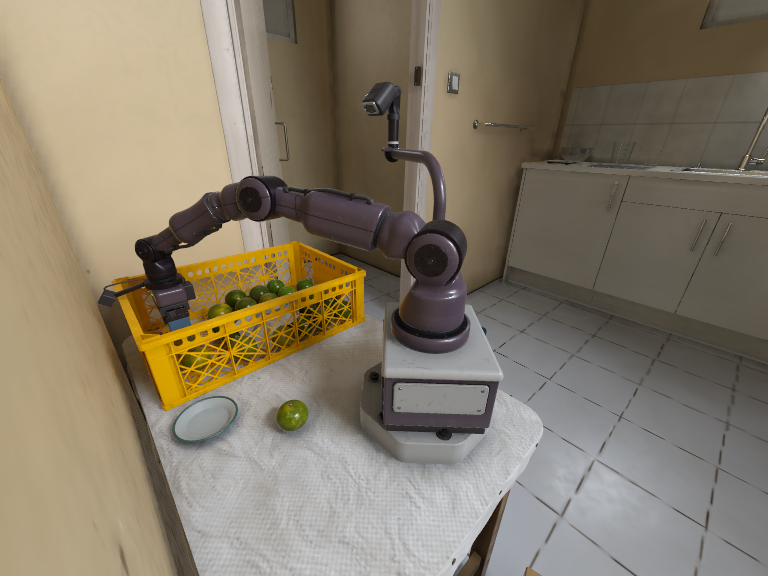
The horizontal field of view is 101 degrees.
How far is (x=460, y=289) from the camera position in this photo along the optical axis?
0.465 metres

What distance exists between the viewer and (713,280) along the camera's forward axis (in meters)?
1.681

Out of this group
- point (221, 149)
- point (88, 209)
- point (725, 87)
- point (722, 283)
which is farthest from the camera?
point (725, 87)

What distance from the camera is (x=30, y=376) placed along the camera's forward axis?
0.157m

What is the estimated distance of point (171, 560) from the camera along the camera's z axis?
40.0 cm

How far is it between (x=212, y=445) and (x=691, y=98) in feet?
9.711

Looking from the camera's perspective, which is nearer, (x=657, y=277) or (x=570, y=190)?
(x=657, y=277)

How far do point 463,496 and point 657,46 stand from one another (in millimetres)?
2864

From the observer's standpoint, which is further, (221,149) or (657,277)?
(657,277)

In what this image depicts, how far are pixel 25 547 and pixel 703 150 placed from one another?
9.713 ft

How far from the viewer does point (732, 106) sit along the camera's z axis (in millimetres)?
1836

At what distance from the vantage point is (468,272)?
7.402ft

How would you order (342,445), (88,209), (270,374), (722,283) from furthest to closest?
1. (722,283)
2. (88,209)
3. (270,374)
4. (342,445)

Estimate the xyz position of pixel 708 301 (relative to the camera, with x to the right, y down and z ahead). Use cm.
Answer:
(176.2, 7.3, 171.8)

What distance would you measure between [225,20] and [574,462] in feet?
5.821

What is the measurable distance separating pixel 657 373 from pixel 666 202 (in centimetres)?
92.3

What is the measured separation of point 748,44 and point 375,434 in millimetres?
2832

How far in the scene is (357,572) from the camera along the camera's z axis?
1.232 feet

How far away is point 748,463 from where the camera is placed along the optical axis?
3.760 ft

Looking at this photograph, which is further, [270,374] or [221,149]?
[221,149]

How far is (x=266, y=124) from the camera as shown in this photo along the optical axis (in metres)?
1.292

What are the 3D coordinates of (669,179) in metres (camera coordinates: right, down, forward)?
(1.529, -0.581, 1.695)

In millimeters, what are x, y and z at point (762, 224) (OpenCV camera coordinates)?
(1801, -302, 1505)
